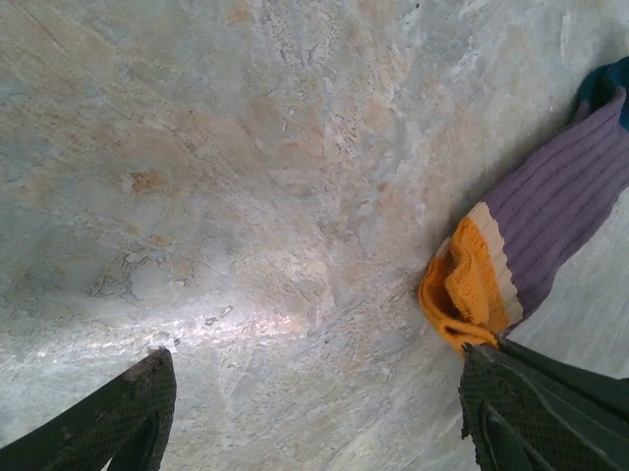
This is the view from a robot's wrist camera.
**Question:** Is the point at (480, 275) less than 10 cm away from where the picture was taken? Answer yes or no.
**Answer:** No.

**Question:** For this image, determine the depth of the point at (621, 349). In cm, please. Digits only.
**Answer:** 36.3

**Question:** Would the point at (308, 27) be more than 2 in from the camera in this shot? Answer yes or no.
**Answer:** Yes.

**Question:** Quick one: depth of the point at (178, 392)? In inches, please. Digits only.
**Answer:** 5.4

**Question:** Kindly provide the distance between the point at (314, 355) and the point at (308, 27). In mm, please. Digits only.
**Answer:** 128

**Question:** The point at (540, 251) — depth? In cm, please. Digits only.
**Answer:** 21.5

